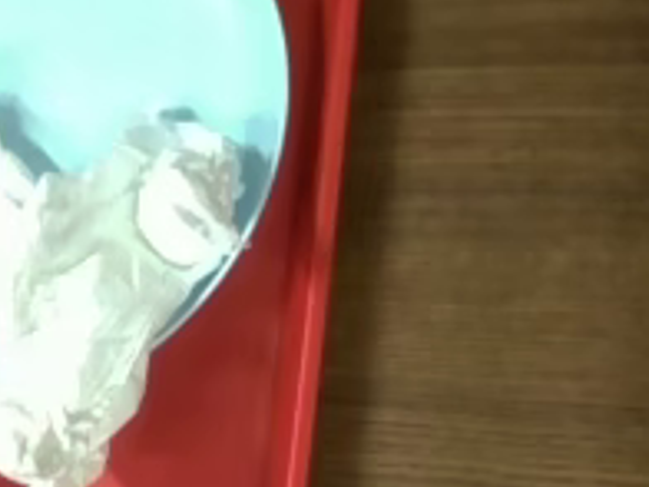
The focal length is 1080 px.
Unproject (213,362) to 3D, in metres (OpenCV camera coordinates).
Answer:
(-0.033, 0.035, 0.312)

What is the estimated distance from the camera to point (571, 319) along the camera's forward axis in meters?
0.303

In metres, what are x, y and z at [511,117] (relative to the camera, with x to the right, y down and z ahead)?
(0.051, -0.035, 0.320)

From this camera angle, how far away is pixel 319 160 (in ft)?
1.017

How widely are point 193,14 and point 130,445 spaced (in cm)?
13.4

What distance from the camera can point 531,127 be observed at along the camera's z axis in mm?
318

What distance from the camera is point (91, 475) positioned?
280mm

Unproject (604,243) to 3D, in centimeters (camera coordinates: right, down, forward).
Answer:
(7.2, 0.0, 30.7)

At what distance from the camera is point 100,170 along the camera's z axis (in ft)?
0.980

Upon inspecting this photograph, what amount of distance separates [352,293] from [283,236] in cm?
2.6

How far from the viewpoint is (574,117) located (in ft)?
1.041

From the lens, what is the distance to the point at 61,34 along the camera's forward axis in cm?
34.6

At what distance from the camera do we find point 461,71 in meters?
0.326

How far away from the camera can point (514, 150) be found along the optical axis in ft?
1.042
